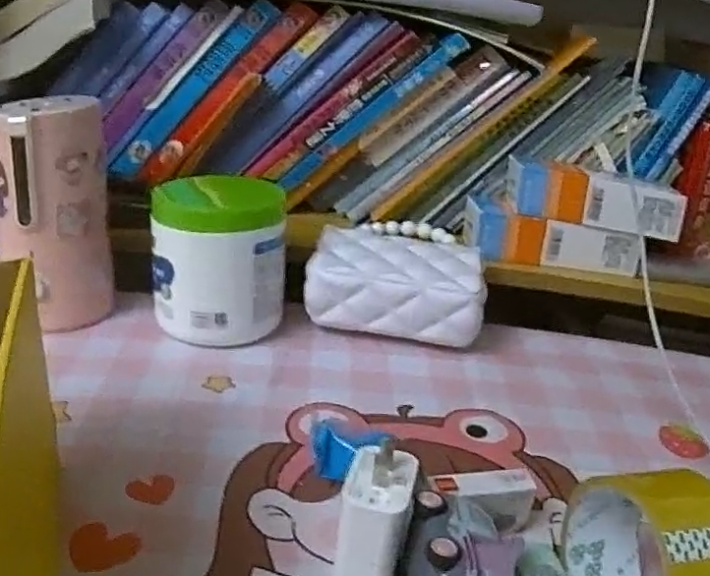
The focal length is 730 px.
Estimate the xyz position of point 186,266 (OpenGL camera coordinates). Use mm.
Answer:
(-108, 15, -471)

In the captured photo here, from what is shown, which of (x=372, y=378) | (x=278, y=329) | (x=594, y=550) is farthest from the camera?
(x=278, y=329)

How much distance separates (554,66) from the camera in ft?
1.906

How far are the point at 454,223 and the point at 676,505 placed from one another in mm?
405

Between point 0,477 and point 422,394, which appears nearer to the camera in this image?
point 0,477

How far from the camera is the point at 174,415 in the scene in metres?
0.414

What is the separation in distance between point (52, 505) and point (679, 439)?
38.2cm

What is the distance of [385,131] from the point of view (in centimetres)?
62.2

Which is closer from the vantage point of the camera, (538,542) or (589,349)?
(538,542)

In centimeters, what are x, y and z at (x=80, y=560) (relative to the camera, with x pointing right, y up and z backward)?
(-12.4, -12.0, -29.8)

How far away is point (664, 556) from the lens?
0.235m

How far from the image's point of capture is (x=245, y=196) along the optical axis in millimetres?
489

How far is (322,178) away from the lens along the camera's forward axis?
63.5cm

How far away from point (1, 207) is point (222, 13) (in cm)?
24.7

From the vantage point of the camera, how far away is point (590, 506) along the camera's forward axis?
11.81 inches

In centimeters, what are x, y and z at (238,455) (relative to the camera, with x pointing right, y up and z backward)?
(-6.2, -8.9, -38.4)

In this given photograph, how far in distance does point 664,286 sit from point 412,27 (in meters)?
0.300

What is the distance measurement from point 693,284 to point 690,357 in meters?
0.077

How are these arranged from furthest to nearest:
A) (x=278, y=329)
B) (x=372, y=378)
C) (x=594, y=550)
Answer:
(x=278, y=329) > (x=372, y=378) > (x=594, y=550)

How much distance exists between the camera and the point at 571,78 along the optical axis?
59.9 centimetres

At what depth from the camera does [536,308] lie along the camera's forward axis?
1.962 feet

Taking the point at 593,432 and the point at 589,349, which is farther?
the point at 589,349

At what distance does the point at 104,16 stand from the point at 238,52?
0.383 ft
